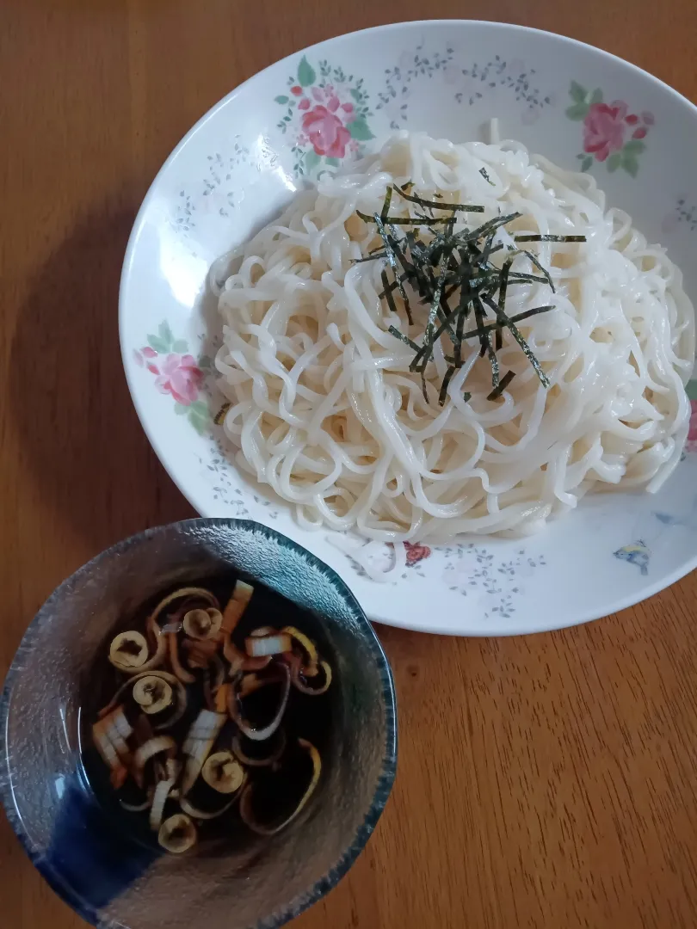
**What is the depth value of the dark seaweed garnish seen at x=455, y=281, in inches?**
Roughly 11.5 in from the viewpoint.

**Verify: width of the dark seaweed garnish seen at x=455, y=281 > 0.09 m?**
nope

